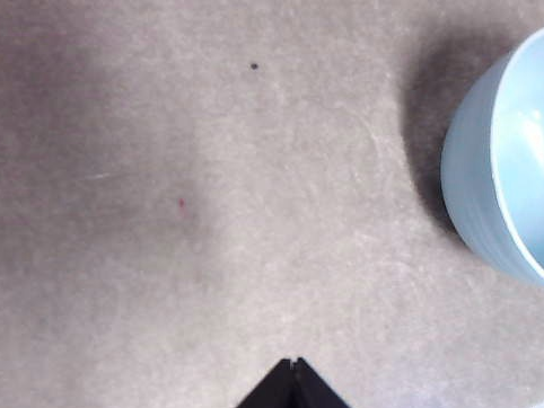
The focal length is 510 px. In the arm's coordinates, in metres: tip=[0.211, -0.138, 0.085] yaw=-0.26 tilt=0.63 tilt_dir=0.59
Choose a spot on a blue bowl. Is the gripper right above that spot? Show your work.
Blue bowl: at (543, 158)
Spot straight below the gripper: (207, 357)
Offset right in the picture ≈ 0.184 m
Offset up in the picture ≈ 0.102 m
Picture right, in the arm's axes = (cos(yaw), sin(yaw)) = (cos(-0.26), sin(-0.26)) = (0.966, -0.257)
Picture up, in the arm's axes = (-sin(yaw), cos(yaw)) = (0.257, 0.966)
Move = offset right × picture right + offset up × picture up = 0.184 × (0.966, -0.257) + 0.102 × (0.257, 0.966) = (0.204, 0.051) m
Target = tip + move = (0.211, -0.138) + (0.204, 0.051) = (0.415, -0.087) m
Distance to move = √(0.204² + 0.051²) = 0.210 m
Lined up (within 0.02 m)? 0.210 ≥ 0.02, so no
